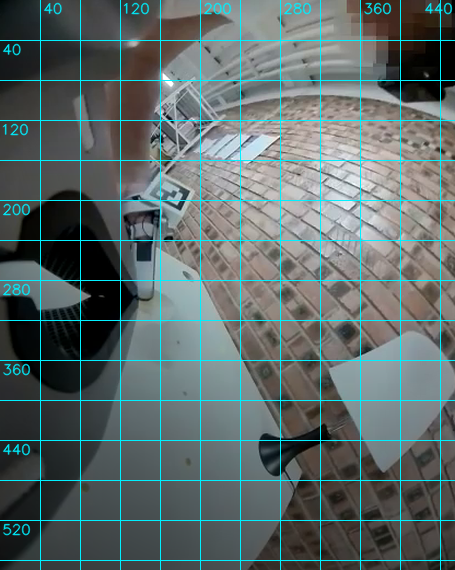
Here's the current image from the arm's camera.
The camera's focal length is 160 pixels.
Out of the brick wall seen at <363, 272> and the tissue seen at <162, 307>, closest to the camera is the tissue.
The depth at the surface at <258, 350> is 469 mm.
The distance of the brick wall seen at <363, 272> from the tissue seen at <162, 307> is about 500 mm.
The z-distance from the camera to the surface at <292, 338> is 430 mm.
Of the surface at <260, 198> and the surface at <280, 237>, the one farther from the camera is the surface at <260, 198>.
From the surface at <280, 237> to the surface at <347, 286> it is 278 mm.
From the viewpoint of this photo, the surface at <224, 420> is 247 mm away.
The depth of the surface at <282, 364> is 416 mm.
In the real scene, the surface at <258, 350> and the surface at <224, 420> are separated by 248 mm, point to point.
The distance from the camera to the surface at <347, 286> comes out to 400 mm.
